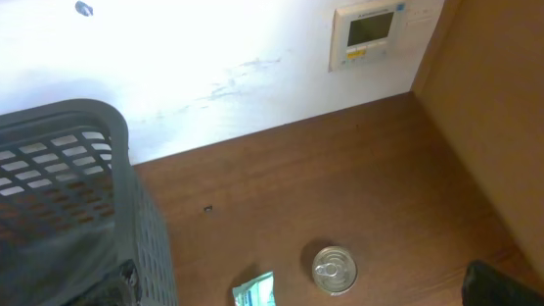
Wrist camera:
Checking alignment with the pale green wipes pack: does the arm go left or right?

left

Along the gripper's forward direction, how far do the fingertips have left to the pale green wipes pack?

27.9 centimetres

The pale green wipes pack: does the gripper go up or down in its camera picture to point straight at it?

down

